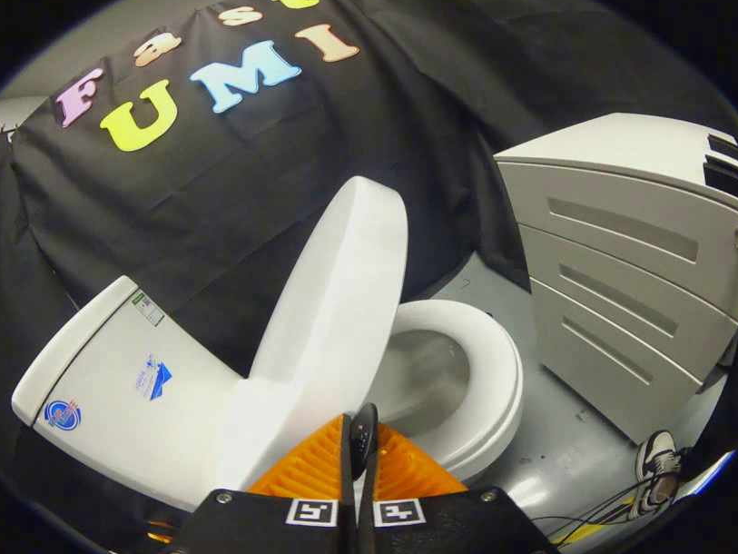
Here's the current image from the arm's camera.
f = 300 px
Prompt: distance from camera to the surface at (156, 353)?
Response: Approx. 31.3 cm.

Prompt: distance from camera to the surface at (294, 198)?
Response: Approx. 94.2 cm.

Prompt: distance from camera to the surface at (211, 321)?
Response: Approx. 97.6 cm.

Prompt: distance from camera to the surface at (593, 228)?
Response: Approx. 26.6 cm.

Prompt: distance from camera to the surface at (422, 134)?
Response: Approx. 99.2 cm.

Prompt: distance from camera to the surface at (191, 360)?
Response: Approx. 35.9 cm.

